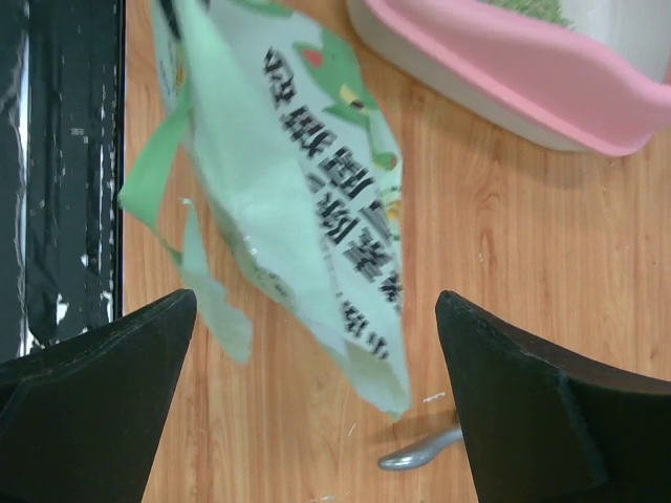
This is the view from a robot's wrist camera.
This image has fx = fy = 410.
> Which is closer to where the photo was taken from, the surface at (x=577, y=362) or the surface at (x=129, y=267)?
Weighing the surface at (x=577, y=362) against the surface at (x=129, y=267) for camera distance, the nearer is the surface at (x=577, y=362).
> Kindly provide the distance between the surface at (x=571, y=231) and the surface at (x=387, y=187). No need to be exact.
The real-world distance between the surface at (x=571, y=231) and the surface at (x=387, y=187) is approximately 32 cm.
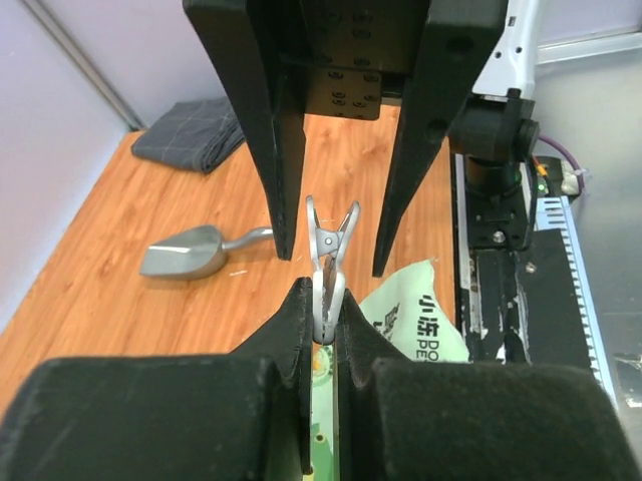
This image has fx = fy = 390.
> Which is closer to where the photo was taken from, the surface at (x=490, y=151) or the surface at (x=32, y=137)?
Weighing the surface at (x=490, y=151) against the surface at (x=32, y=137) for camera distance, the nearer is the surface at (x=490, y=151).
> Kindly provide the distance between the surface at (x=440, y=129) and the surface at (x=244, y=239). No need to be exact.
The real-world distance between the surface at (x=440, y=129) and the surface at (x=244, y=239) is approximately 43 cm.
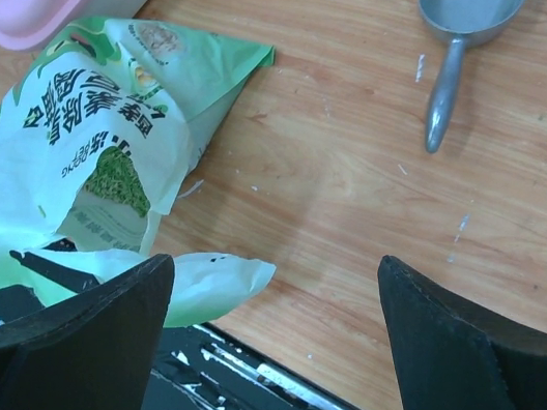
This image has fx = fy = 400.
> Which is closer to where the photo was taken from, the surface at (x=499, y=66) or the surface at (x=61, y=18)?
Weighing the surface at (x=499, y=66) against the surface at (x=61, y=18) for camera distance, the nearer is the surface at (x=499, y=66).
> Kindly provide the distance between the surface at (x=90, y=123) and the surface at (x=1, y=39). No need to be exact.
The real-world distance between the surface at (x=90, y=123) and the surface at (x=1, y=39) is approximately 28 cm.
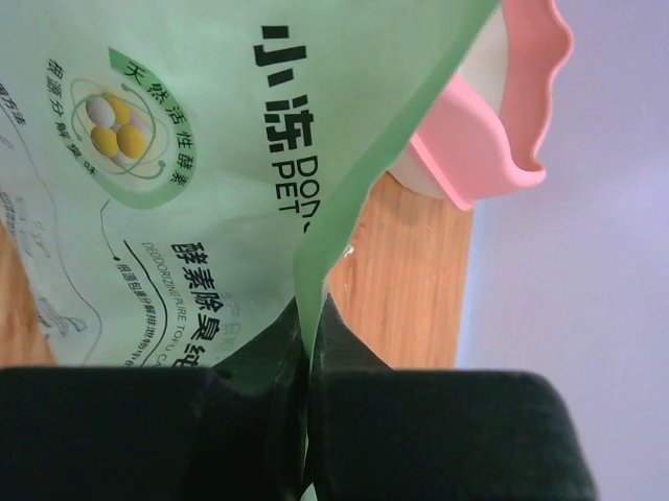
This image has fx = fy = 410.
> Kindly provide the distance between the surface at (x=663, y=368) and the surface at (x=480, y=142). No need to be exact.
The real-world distance between the surface at (x=663, y=368) and the surface at (x=480, y=142) is approximately 47 cm.
